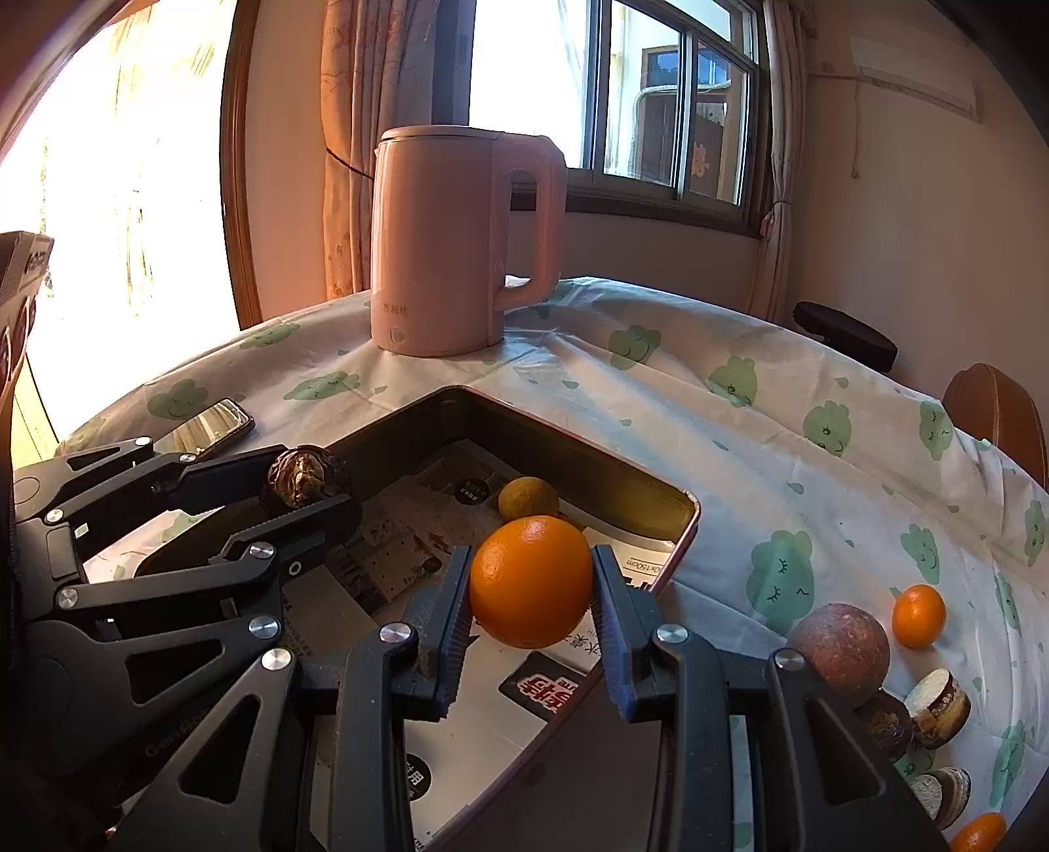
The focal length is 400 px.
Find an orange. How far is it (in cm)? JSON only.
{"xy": [530, 572], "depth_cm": 9.7}
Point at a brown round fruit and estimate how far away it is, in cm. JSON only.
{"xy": [843, 640], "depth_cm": 10.0}
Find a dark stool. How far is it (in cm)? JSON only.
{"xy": [843, 332], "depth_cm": 135.9}
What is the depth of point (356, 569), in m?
0.168
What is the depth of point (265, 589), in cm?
8.3
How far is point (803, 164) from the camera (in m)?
1.452
